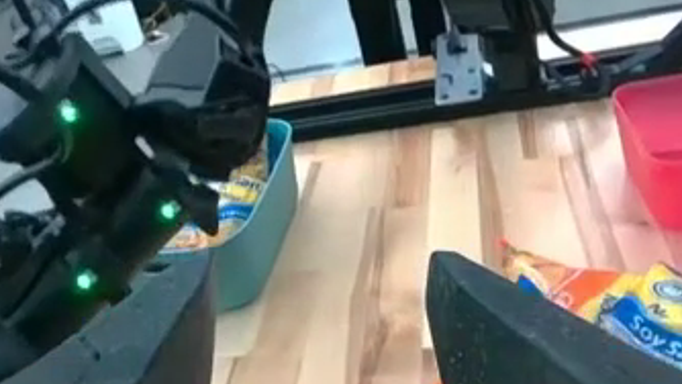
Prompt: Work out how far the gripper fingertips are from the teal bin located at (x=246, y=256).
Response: 0.434 meters

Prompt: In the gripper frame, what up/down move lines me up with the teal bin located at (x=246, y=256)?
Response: 0.200 meters down

